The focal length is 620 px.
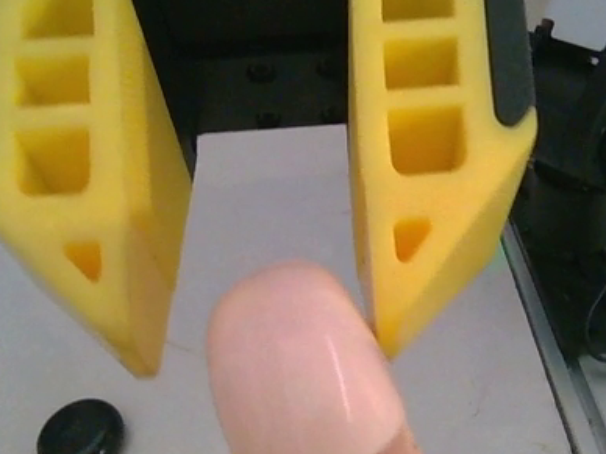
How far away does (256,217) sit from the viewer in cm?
51.9

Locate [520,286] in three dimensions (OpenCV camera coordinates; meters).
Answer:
(0.149, 0.041, 0.410)

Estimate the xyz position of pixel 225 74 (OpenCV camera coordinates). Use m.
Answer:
(-0.017, -0.034, 0.140)

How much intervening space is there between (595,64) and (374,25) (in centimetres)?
28.0

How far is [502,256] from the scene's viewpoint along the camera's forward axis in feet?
1.424

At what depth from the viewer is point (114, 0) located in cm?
9.4

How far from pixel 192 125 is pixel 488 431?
26.1cm

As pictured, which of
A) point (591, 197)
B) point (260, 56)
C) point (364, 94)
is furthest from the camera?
point (591, 197)

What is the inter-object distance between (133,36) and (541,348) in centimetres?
33.7

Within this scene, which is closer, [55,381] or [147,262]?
[147,262]

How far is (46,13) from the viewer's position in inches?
3.83

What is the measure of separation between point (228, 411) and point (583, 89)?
31.6 cm

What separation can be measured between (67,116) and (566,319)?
1.146 feet

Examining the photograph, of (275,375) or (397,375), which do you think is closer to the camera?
(275,375)

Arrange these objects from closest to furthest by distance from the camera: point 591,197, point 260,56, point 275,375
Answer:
point 275,375
point 260,56
point 591,197

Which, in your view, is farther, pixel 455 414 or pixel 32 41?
pixel 455 414

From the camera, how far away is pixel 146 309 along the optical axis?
9.2 cm

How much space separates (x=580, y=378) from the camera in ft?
1.139

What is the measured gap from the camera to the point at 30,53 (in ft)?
0.302

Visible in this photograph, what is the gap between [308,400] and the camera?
59mm

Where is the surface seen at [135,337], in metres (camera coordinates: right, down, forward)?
(-0.023, 0.015, 0.086)

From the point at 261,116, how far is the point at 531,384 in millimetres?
272

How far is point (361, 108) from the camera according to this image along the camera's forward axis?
88 millimetres
